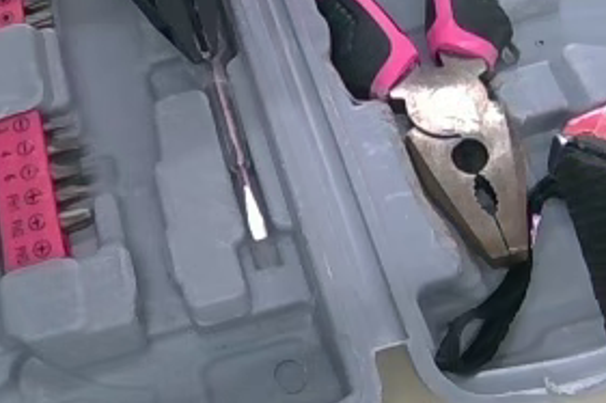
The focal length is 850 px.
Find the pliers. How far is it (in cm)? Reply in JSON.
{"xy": [462, 145], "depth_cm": 22.4}
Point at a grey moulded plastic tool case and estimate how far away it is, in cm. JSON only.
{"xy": [134, 373], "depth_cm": 21.1}
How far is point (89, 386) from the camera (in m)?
0.211
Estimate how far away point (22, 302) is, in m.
0.216
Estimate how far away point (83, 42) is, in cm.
26.2
